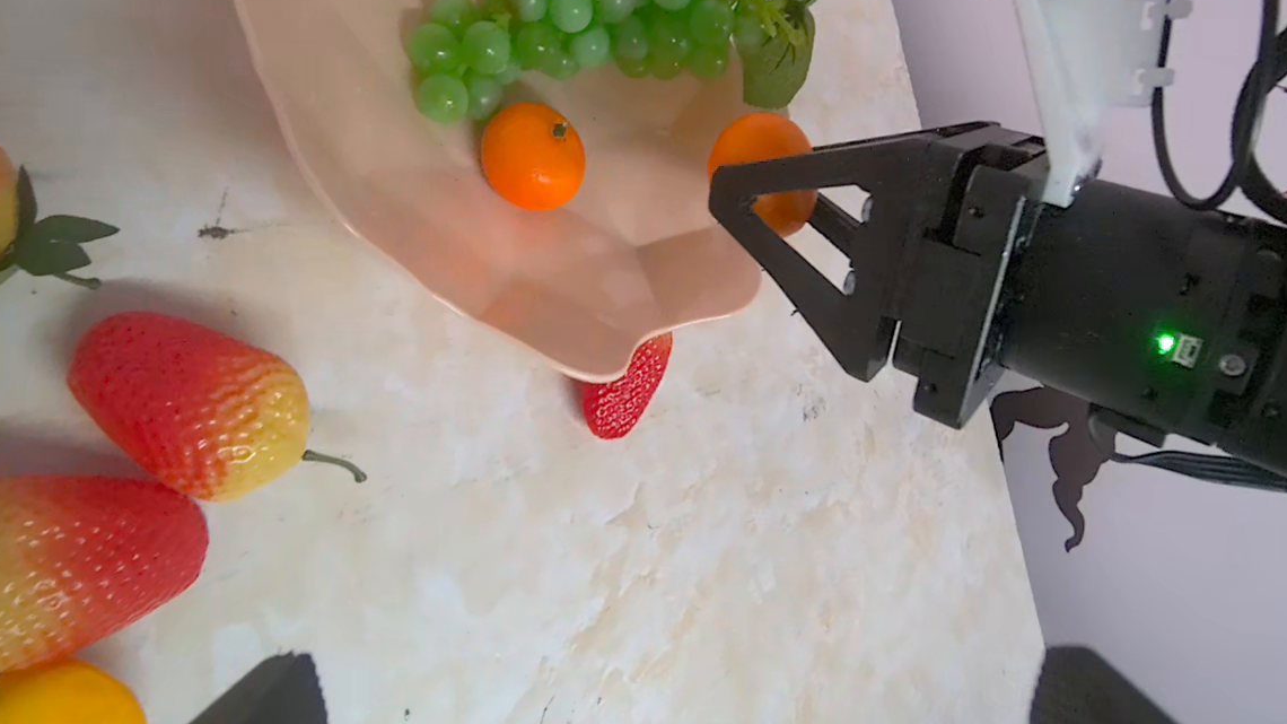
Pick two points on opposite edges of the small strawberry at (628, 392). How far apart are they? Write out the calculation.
True size ~ 4.2 cm
Edges: (587, 423), (667, 365)
Size in the image = sqrt((667 - 587)**2 + (423 - 365)**2) = 99 px
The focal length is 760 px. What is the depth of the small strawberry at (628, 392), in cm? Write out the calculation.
Distance from the camera = focal length * true size / size in the image = 760 * 4.2 / 99 = 32.2 cm
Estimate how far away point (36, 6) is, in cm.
21.3
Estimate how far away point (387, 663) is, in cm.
24.7
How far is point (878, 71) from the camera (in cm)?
63.3
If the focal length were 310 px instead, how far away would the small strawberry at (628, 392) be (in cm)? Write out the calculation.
Distance from the camera = focal length * true size / size in the image = 310 * 4.2 / 99 = 13.2 cm
